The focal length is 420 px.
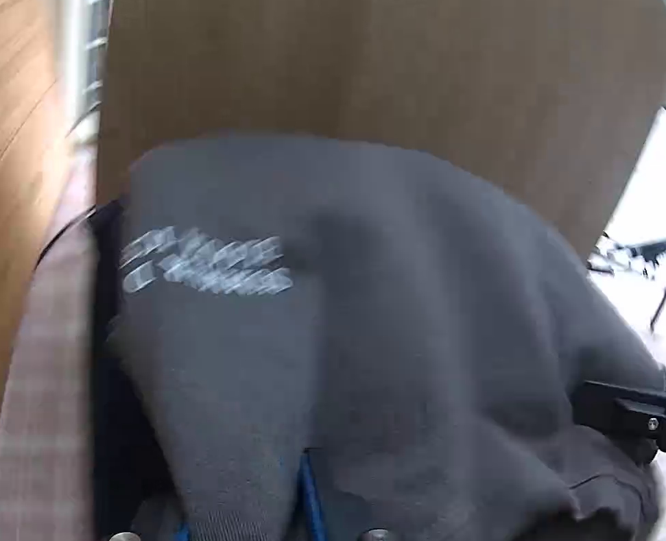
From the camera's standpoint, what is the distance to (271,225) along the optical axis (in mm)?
120

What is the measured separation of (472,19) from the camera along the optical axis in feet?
0.792

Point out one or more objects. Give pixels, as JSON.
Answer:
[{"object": "dark navy garment", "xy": [119, 422]}]

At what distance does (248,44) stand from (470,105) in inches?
6.21

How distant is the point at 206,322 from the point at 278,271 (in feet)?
0.083

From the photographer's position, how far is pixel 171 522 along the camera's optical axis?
6.8 centimetres

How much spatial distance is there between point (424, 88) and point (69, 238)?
0.873ft

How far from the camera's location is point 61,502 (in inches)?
5.76

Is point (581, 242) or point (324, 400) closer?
point (324, 400)

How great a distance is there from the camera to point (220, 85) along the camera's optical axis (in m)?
0.234

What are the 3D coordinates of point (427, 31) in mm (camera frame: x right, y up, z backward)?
(68, 159, -243)

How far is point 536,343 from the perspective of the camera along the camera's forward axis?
0.141 metres

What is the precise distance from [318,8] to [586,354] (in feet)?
0.754

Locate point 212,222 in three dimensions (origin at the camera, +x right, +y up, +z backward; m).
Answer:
(-0.033, 0.014, -0.114)

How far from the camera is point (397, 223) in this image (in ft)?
0.450

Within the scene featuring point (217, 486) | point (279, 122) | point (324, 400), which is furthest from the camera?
point (279, 122)

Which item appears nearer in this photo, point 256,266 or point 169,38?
point 256,266

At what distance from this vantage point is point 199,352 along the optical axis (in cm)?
8.8
